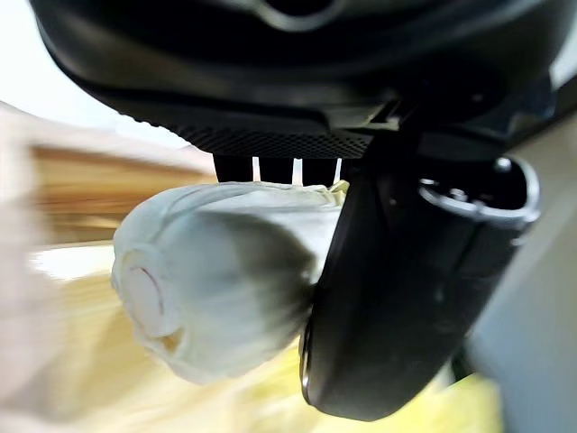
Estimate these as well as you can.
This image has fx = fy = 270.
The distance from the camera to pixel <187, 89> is 51 millimeters.
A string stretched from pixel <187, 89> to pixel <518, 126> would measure 63 millimeters.
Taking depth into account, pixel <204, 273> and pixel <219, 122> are 38 millimeters apart.
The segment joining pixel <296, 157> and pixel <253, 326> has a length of 51 millimeters.
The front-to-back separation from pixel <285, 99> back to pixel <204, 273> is 21 millimeters.
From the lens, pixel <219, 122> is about 60 millimeters away.
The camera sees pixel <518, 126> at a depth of 53 millimeters.
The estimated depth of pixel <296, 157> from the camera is 85 millimeters.
